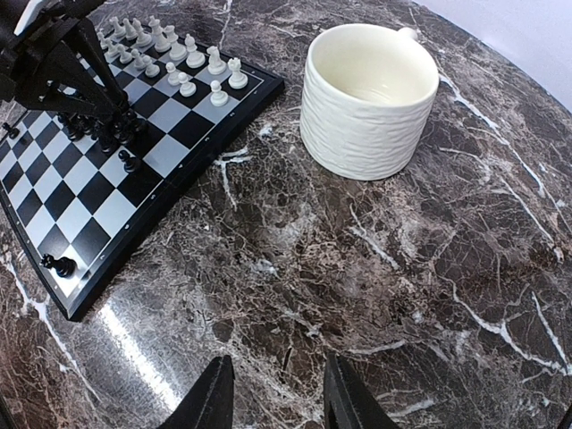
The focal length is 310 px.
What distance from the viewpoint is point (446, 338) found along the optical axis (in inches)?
7.51

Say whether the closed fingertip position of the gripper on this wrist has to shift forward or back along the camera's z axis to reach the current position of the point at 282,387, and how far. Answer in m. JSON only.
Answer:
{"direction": "forward", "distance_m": 0.094}

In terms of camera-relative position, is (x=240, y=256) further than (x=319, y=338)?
Yes

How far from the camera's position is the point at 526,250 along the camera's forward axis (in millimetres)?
208

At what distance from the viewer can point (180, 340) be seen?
0.203 meters

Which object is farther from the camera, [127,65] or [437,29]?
[437,29]

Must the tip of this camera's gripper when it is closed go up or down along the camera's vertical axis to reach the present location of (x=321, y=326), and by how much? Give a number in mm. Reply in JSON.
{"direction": "down", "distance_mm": 25}

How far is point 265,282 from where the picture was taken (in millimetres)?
216

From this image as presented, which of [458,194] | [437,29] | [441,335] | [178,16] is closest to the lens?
[441,335]

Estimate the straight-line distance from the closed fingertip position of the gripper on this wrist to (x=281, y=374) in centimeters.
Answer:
11.4

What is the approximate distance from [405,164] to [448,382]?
0.174 metres

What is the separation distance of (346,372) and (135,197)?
0.691ft

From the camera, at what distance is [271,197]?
0.789 feet

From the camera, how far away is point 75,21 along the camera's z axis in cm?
17.1

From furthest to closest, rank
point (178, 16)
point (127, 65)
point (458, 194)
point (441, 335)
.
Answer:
point (178, 16) > point (127, 65) > point (458, 194) > point (441, 335)

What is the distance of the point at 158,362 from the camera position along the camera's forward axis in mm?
197

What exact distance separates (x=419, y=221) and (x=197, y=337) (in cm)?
19.1

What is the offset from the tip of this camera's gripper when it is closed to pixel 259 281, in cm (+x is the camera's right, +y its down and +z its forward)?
(-1.4, -0.5, 12.3)

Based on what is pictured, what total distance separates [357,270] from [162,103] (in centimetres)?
22.9

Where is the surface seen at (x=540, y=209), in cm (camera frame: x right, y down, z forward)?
(25.2, -0.5, 22.0)

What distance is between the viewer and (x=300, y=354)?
0.196 meters

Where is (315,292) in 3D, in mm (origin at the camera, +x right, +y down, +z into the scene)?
(26, 55, 211)

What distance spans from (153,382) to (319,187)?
0.199 m

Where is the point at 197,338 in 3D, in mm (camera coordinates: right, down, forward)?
(-57, 88, 203)

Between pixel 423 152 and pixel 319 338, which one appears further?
pixel 423 152

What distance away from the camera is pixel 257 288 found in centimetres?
21.5

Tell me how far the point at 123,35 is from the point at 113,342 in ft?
1.209
